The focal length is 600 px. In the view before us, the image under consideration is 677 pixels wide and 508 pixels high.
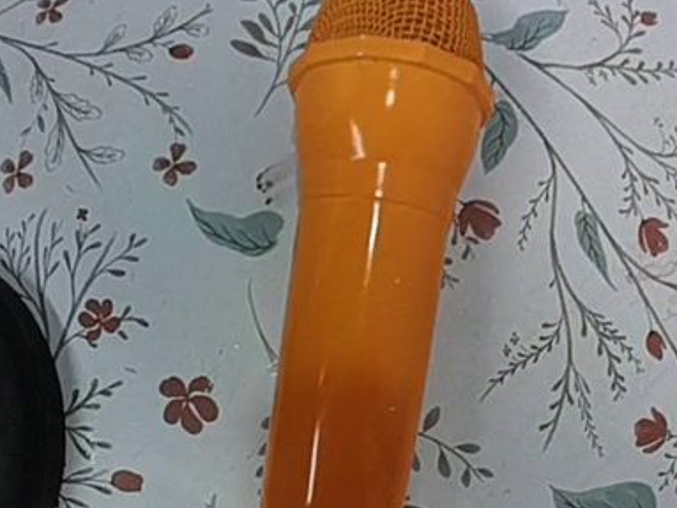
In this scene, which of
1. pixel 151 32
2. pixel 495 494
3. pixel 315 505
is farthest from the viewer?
pixel 151 32

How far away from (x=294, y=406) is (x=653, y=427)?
0.102 metres

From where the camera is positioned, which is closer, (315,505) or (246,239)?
(315,505)

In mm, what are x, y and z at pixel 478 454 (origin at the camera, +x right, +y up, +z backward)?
(37, -52, -150)

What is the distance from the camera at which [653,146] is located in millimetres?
166

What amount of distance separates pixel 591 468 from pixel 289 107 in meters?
0.133

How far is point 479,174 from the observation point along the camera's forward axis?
16.6 centimetres

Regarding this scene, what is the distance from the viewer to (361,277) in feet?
0.408

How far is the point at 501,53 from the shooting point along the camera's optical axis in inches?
6.84

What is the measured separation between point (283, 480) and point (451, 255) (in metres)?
0.075

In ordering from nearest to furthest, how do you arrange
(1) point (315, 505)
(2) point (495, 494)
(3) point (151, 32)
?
(1) point (315, 505), (2) point (495, 494), (3) point (151, 32)

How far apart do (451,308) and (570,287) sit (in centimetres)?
3.4

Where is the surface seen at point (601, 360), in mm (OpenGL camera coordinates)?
(73, -28, -153)

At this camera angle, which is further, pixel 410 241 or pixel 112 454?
pixel 112 454

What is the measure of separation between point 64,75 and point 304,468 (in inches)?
5.75

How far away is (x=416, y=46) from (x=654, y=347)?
10.5 centimetres

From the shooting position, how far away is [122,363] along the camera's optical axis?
0.521ft

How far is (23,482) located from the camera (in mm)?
138

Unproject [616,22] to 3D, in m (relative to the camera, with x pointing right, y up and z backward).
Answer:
(0.091, 0.078, -0.175)

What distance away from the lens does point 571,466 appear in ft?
0.485

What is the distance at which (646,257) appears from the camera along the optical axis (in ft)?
0.521

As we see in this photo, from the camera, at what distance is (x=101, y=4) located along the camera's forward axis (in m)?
0.185
